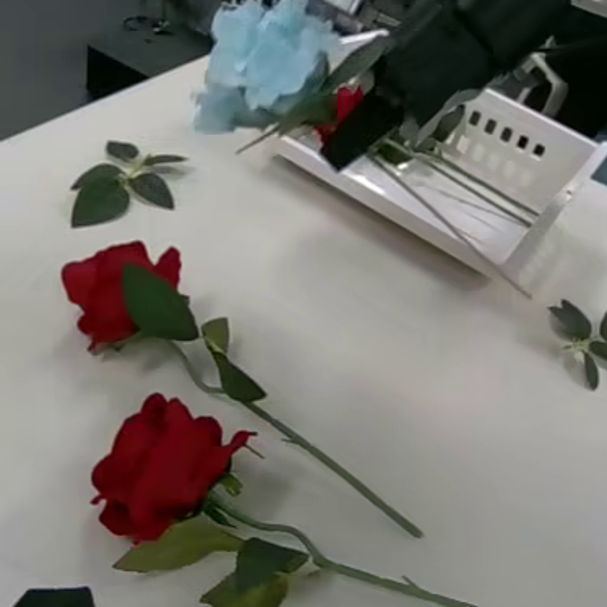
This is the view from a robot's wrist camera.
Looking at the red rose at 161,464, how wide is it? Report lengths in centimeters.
About 6.1 centimeters across.
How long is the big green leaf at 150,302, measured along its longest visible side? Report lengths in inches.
Best guess, 2.6 inches.
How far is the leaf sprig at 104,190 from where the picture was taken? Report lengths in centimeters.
That's 61.4 centimeters.
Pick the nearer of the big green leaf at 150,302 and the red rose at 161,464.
Looks like the red rose.
